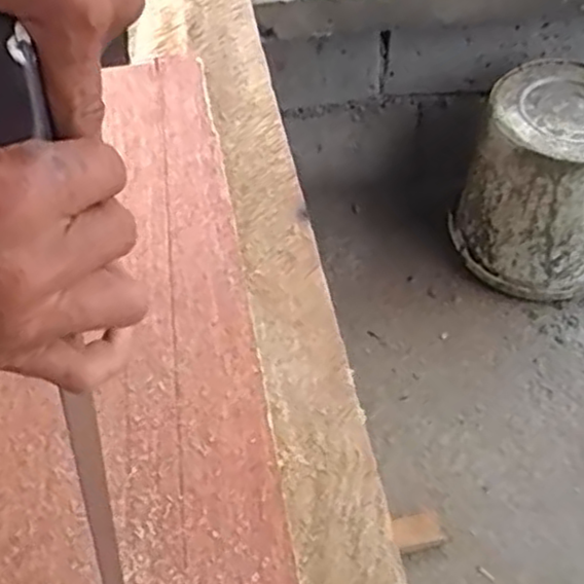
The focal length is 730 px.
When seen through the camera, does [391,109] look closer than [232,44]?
No

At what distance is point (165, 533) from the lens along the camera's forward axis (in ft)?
1.547

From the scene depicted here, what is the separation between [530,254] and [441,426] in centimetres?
31.9

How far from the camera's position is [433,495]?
102.0cm

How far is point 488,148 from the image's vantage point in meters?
1.141

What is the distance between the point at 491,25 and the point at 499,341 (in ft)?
1.729

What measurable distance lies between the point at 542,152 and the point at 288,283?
2.058 feet

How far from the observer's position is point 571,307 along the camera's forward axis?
1.228 m

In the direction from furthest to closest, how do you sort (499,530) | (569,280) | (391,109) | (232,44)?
1. (391,109)
2. (569,280)
3. (499,530)
4. (232,44)

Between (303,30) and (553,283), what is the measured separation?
0.580 meters

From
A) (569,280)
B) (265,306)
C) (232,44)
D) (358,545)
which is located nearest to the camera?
(358,545)

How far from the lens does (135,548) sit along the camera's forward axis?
0.466m

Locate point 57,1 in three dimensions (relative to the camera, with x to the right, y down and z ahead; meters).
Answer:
(-0.078, -0.097, 0.248)

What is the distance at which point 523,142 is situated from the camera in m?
1.061

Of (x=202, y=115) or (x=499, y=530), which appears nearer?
(x=202, y=115)

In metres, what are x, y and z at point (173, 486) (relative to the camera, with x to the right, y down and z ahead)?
(-0.077, 0.127, 0.491)

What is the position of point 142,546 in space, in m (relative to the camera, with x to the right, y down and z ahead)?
(-0.092, 0.157, 0.467)

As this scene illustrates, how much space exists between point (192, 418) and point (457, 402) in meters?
0.702

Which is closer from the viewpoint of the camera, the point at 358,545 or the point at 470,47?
the point at 358,545

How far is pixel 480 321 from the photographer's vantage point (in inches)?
48.14

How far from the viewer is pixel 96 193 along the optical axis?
25.3 cm

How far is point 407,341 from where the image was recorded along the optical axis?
1.203m

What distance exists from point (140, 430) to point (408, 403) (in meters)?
0.700
